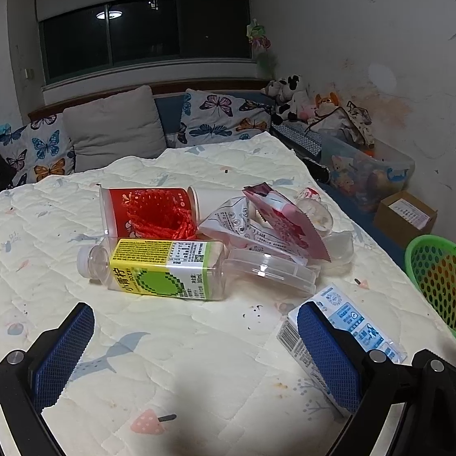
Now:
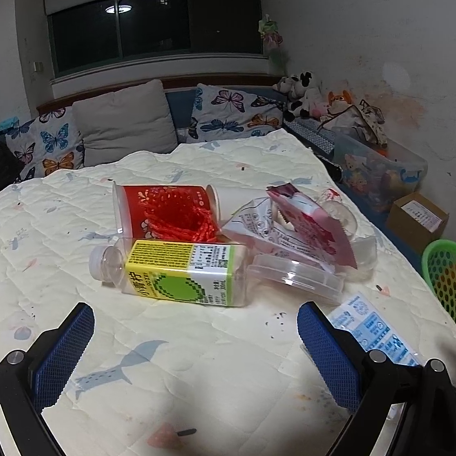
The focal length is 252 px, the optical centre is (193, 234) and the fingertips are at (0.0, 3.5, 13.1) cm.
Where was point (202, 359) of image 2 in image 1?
[182, 349]
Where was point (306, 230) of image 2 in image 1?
[280, 227]
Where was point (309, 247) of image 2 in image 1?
[284, 243]
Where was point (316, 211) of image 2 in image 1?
[285, 206]
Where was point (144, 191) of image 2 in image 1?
[128, 193]
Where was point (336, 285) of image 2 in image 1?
[309, 276]
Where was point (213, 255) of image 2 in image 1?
[190, 251]
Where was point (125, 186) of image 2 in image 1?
[111, 190]
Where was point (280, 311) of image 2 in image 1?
[257, 304]
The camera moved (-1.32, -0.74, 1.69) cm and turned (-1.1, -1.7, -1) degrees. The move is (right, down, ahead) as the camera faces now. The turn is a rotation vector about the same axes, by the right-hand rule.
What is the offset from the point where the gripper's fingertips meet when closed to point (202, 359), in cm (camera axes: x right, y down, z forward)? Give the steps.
In image 1: (182, 349)
Lens distortion: too large to triangulate
Depth ≈ 20.0 cm
Right of the camera ≈ 0.8 cm
Down from the camera ≈ 10.9 cm
Offset = (right, down, depth) − fingertips = (0.8, 10.9, 20.0) − (0.0, 3.5, 13.1) = (0.8, 7.4, 6.9) cm
Would closing now pinch that exact spot? no
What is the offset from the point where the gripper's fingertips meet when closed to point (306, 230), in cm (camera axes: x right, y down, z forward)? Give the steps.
In image 1: (280, 227)
Lens distortion: too large to triangulate
Depth ≈ 20.5 cm
Right of the camera ≈ 9.9 cm
Down from the camera ≈ -0.3 cm
Offset = (right, down, depth) − fingertips = (9.9, -0.3, 20.5) − (0.0, 3.5, 13.1) = (9.9, -3.8, 7.4) cm
Would closing now pinch that exact spot? no
